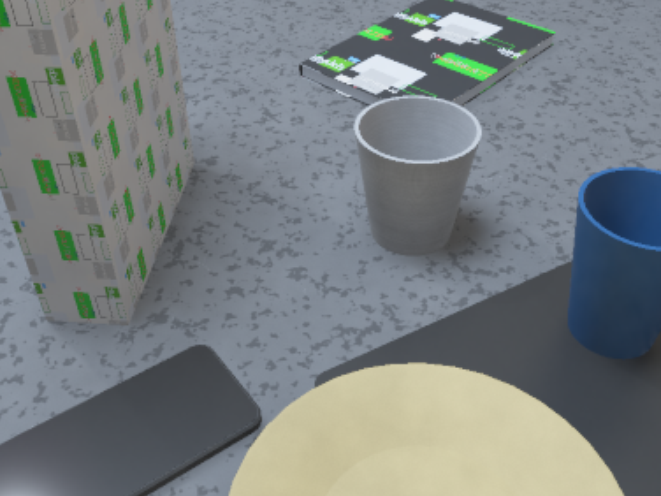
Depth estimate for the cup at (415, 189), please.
About 502 mm.
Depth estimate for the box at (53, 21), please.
About 368 mm.
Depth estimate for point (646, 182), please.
About 462 mm.
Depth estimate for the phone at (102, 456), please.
About 421 mm.
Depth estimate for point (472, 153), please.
About 501 mm.
